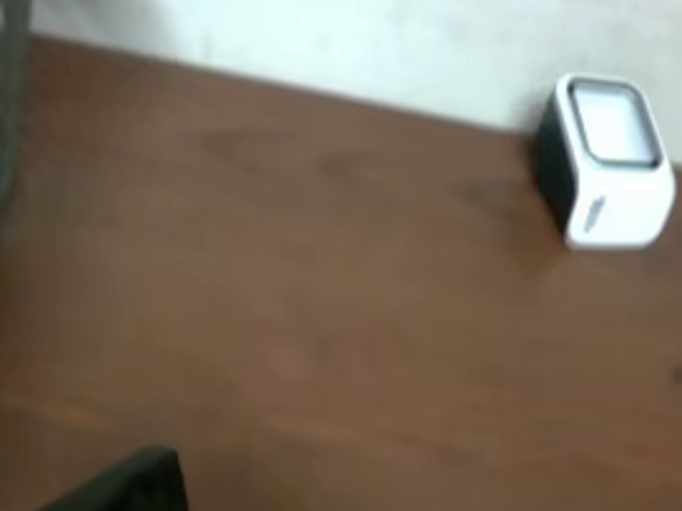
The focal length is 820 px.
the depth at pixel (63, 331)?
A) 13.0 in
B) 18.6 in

B) 18.6 in

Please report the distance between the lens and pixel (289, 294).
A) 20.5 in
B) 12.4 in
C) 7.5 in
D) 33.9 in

A) 20.5 in

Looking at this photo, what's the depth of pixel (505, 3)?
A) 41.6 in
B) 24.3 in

B) 24.3 in

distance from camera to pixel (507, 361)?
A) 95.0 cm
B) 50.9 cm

B) 50.9 cm

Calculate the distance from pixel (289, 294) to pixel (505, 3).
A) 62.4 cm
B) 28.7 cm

B) 28.7 cm

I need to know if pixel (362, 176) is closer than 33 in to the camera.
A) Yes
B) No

A) Yes

